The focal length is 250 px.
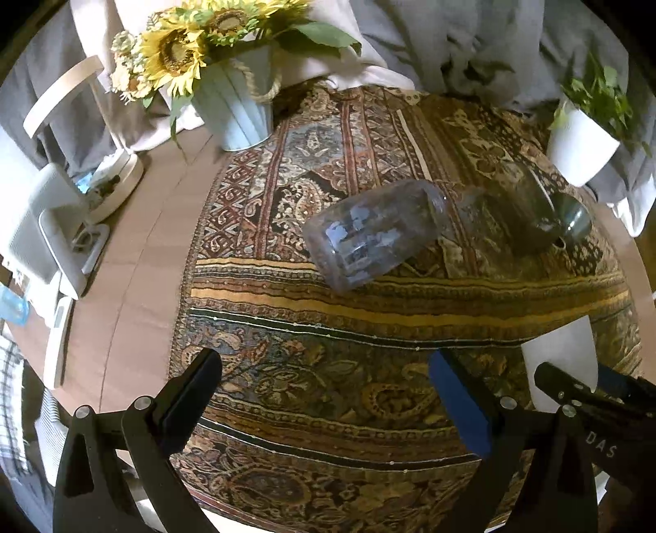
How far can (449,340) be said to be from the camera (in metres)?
0.195

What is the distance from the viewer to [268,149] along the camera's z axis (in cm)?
34.0

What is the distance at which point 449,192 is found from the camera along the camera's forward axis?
0.272 metres

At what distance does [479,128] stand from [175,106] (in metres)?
0.492

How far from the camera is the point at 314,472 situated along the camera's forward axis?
0.155 meters

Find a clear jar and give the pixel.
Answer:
[373,238]

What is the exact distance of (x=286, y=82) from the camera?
0.349 meters

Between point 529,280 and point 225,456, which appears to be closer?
point 225,456

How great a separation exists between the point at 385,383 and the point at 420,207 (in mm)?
146

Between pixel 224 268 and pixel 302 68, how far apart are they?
0.374 m

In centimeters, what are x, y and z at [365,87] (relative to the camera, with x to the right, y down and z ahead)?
(7.9, -37.4, 39.0)

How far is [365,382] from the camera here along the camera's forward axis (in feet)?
0.615

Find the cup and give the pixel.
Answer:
(562, 361)

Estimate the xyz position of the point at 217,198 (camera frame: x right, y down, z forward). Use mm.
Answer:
(-142, -105, 302)

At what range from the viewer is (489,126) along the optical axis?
355mm

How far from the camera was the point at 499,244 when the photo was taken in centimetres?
23.4

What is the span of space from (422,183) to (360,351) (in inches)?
6.07

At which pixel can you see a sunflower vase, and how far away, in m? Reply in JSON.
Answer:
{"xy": [234, 107], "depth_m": 0.275}

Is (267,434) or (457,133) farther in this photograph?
(457,133)

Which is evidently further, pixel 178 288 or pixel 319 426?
pixel 178 288
